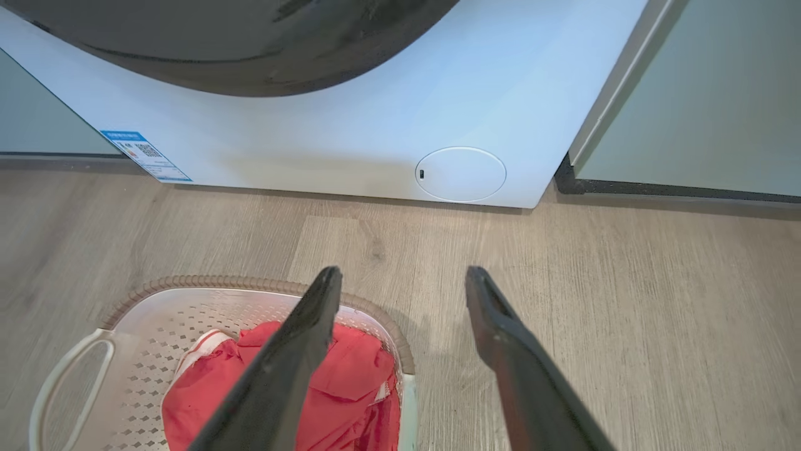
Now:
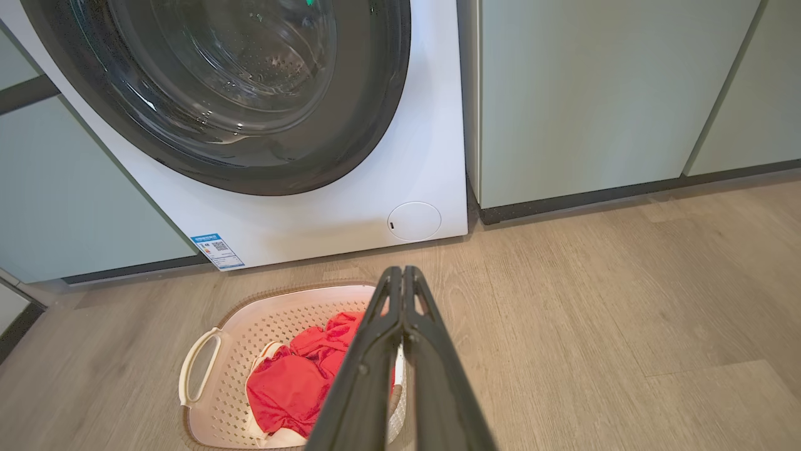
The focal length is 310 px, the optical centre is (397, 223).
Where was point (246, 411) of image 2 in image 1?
[163, 440]
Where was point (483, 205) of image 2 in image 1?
[579, 175]
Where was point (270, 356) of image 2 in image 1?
[207, 352]
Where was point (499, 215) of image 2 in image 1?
[590, 187]
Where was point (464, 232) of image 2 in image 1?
[532, 205]
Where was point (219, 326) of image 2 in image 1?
[107, 327]
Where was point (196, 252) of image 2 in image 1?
[118, 151]
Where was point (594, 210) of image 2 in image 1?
[725, 209]
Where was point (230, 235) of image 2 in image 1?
[159, 137]
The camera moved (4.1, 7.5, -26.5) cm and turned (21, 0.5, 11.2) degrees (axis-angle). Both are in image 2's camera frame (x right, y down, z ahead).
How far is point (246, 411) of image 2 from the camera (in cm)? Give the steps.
Match in image 1: (163, 440)
Lens distortion: too large to triangulate
Depth ≈ 46.4 cm
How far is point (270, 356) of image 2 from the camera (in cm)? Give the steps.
Match in image 1: (207, 352)
Lens distortion: small
Without the rotation = (207, 352) rotated by (-21, -0.5, -11.2) degrees = (195, 571)
Parallax in y = 571 − 356 = 215 px
Pixels from centre = 571 − 223 = 348 px
Depth = (focal length × move down − pixels from centre × move ahead) ÷ parallax = (310 × 7.5 − 348 × (-26.5)) ÷ 215 = (2325 − (-9222)) ÷ 215 = 11547 ÷ 215 = 53.7 cm
